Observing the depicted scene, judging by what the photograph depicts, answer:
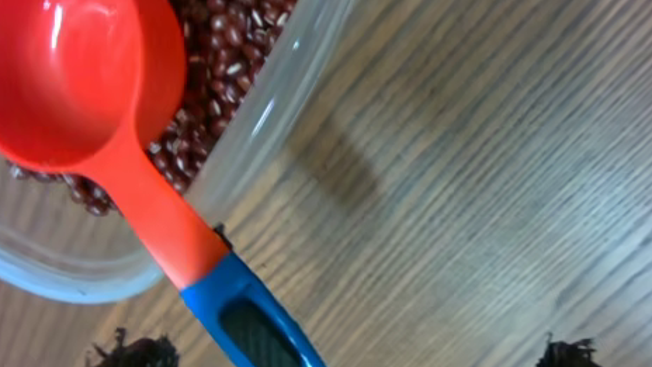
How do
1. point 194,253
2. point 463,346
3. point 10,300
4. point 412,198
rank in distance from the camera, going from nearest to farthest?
point 194,253 → point 412,198 → point 463,346 → point 10,300

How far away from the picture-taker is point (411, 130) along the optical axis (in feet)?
0.612

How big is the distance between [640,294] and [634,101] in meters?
0.095

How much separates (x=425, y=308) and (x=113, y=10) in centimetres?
17.8

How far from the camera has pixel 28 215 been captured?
228 millimetres

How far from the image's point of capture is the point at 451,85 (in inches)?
6.98

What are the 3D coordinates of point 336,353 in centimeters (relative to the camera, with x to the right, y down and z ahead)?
(0.6, 9.0, 23.9)

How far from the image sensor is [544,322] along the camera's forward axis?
8.48 inches

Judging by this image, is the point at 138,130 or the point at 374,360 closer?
the point at 138,130

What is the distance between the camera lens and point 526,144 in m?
0.183

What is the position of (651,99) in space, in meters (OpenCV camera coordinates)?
(0.128, -0.033, 0.169)

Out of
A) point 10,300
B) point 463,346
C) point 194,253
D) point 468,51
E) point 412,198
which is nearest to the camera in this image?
point 194,253

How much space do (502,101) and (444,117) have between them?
2.3cm

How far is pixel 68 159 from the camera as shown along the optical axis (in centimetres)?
13.6

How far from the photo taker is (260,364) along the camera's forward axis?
0.124 metres

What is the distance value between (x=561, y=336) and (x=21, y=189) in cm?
27.0

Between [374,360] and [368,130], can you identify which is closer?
[368,130]

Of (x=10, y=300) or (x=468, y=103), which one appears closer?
(x=468, y=103)

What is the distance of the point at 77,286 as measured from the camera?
0.145 metres

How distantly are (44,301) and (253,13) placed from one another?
197mm

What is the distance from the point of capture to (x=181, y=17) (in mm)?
152

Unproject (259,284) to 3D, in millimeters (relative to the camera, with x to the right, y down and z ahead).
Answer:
(-18, 27, 124)

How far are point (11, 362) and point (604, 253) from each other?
12.68 inches
